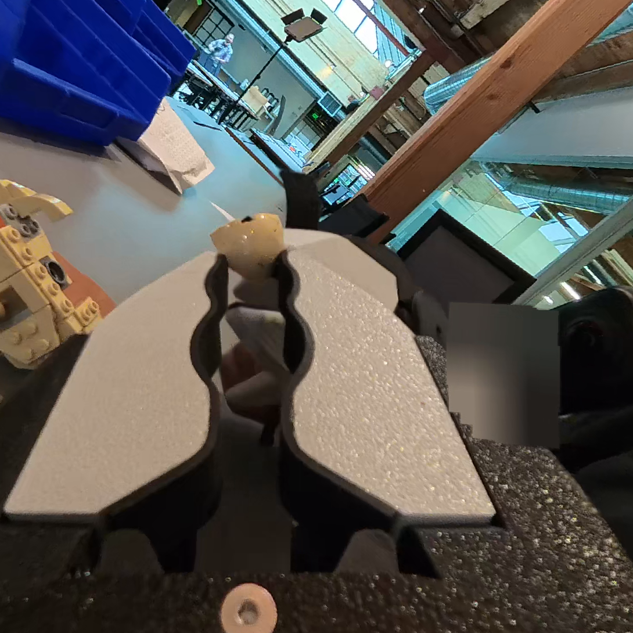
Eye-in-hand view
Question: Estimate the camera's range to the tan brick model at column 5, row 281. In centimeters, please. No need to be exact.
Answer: 16 centimeters

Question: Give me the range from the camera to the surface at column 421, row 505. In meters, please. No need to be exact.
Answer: 0.07 meters

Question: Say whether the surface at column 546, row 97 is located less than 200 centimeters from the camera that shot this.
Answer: no

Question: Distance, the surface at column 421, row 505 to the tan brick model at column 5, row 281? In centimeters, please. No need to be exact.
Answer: 16 centimeters

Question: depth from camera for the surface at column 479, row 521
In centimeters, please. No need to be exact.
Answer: 7 centimeters

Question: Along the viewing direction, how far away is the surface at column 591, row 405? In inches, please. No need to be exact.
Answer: 8 inches

